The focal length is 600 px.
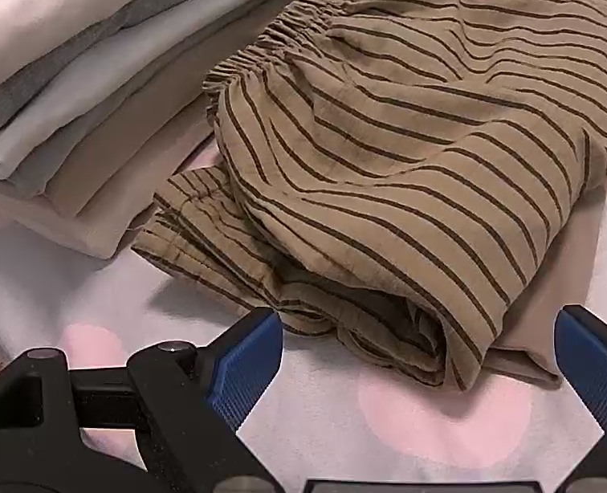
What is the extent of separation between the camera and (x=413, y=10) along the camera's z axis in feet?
1.055

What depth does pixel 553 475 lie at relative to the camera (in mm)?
210

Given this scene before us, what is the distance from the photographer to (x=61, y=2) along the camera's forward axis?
240 mm

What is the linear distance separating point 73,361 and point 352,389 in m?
0.148

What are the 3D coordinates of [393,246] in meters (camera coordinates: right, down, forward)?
(0.032, 0.000, 0.218)

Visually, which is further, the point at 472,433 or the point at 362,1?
the point at 362,1

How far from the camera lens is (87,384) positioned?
98 millimetres

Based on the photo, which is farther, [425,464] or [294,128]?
[294,128]

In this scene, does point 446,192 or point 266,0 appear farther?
point 266,0

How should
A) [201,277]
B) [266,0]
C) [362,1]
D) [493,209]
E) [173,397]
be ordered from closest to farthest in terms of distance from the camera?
[173,397], [493,209], [201,277], [362,1], [266,0]

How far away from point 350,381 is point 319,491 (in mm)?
196

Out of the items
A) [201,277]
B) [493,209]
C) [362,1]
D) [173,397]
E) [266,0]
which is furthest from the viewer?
[266,0]

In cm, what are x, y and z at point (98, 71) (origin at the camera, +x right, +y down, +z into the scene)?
(-10.6, -8.4, 28.4)

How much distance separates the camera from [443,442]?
0.757ft

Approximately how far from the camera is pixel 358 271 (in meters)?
0.219

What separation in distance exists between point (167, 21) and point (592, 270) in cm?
25.8

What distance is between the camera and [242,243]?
27.6 centimetres

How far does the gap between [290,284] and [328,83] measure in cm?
9.4

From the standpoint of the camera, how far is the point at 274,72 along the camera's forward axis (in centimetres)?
30.6

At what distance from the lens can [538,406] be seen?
23.0 centimetres

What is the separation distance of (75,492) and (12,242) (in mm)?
350

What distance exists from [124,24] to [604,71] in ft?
0.832

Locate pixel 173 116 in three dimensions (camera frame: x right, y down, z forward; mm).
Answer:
(-79, -75, 351)
